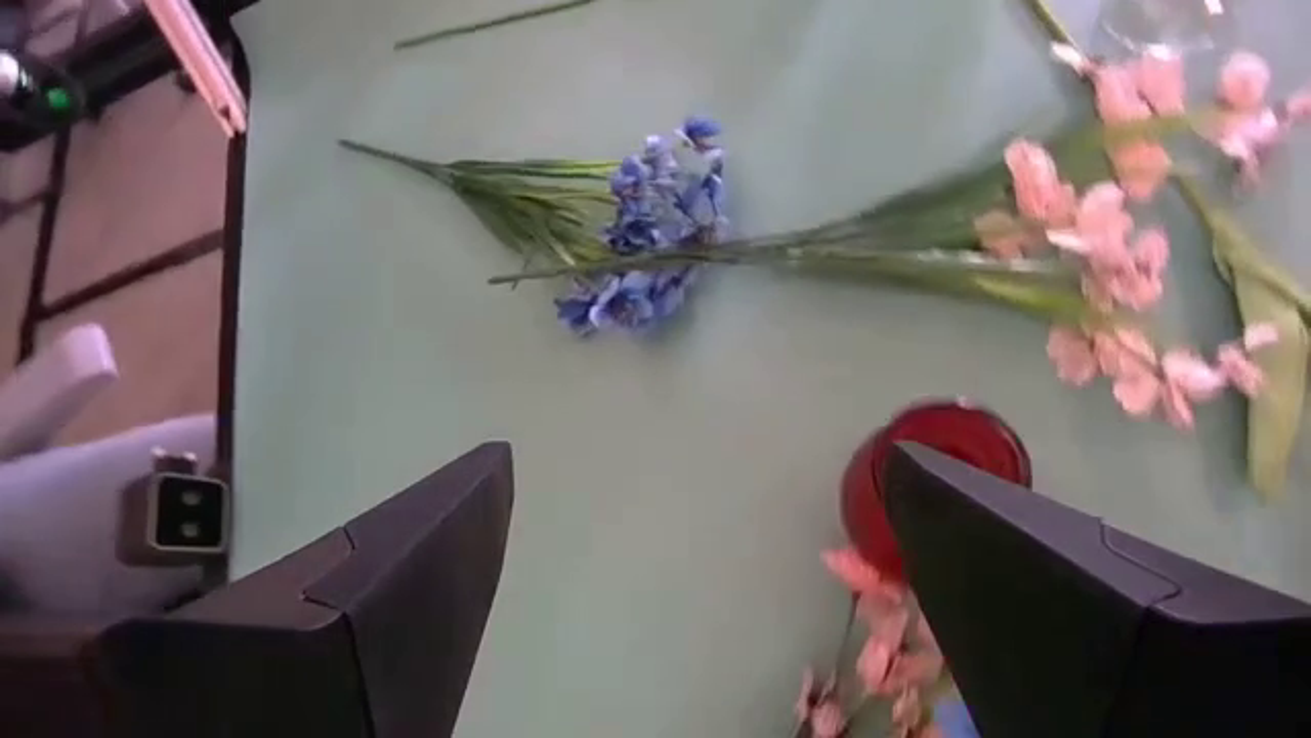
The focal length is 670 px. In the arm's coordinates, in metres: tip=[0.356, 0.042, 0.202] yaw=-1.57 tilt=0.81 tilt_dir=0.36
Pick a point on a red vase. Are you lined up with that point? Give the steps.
Red vase: at (957, 429)
Going straight down, the gripper lands at: (842, 573)
Offset right in the image ≈ 0.046 m
Offset up in the image ≈ 0.033 m
Image right, in the arm's axes = (cos(yaw), sin(yaw)) = (cos(-1.57), sin(-1.57)) = (0.001, -1.000)
Image up, in the arm's axes = (-sin(yaw), cos(yaw)) = (1.000, 0.001)
Move = offset right * image right + offset up * image up = 0.046 * (0.001, -1.000) + 0.033 * (1.000, 0.001) = (0.033, -0.046) m
Goal = tip + move = (0.356, 0.042) + (0.033, -0.046) = (0.389, -0.004) m
Distance to move = sqrt(0.033^2 + (-0.046)^2) = 0.057 m
Lined up (within 0.02 m)? 0.057 >= 0.02, so no
